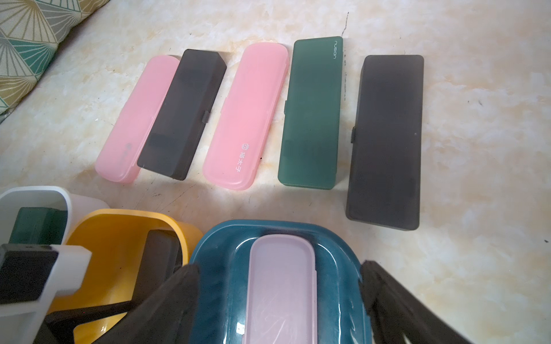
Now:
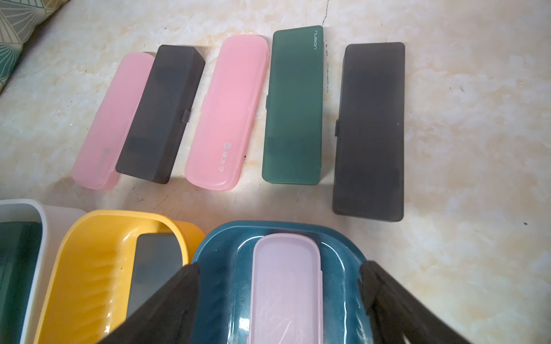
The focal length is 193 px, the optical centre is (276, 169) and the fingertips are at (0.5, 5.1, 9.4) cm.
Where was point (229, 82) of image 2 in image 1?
[249, 86]
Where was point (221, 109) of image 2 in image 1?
[241, 112]
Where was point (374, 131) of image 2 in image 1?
[390, 140]
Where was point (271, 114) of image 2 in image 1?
[289, 118]
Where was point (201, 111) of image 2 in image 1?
[221, 113]
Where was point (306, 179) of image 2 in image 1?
[320, 184]
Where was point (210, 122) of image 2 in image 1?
[229, 124]
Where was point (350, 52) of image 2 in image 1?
[368, 62]
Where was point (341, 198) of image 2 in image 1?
[356, 204]
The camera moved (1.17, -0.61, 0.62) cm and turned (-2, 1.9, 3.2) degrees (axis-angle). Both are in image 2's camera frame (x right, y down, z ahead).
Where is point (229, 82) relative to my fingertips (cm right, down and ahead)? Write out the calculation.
Match in image 1: (249, 86)
Lens distortion: small
With the camera's turn undone = (249, 86) rotated by (2, -1.9, -3.2) degrees = (237, 79)
Disparity in x = 237 - 229 = 8 px, too small to triangulate
Estimated depth ≈ 28.6 cm
Right of the camera ≈ -7.0 cm
Down from the camera ≈ -12.1 cm
Offset = (right, down, depth) - fingertips = (-7.0, -12.1, 28.6) - (0.5, 5.1, 9.4) = (-7.5, -17.2, 19.2) cm
Between the fingers? no
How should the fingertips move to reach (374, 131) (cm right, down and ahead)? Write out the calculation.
Match in image 1: (390, 140)
Lens distortion: small
With the camera's turn undone = (390, 140) rotated by (2, -1.9, -3.2) degrees = (380, 128)
Disparity in x = 380 - 374 = 6 px, too small to triangulate
Estimated depth ≈ 22.2 cm
Right of the camera ≈ 11.3 cm
Down from the camera ≈ -4.1 cm
Offset = (right, down, depth) - fingertips = (11.3, -4.1, 22.2) - (0.5, 5.1, 9.4) = (10.8, -9.2, 12.8) cm
Between the fingers? no
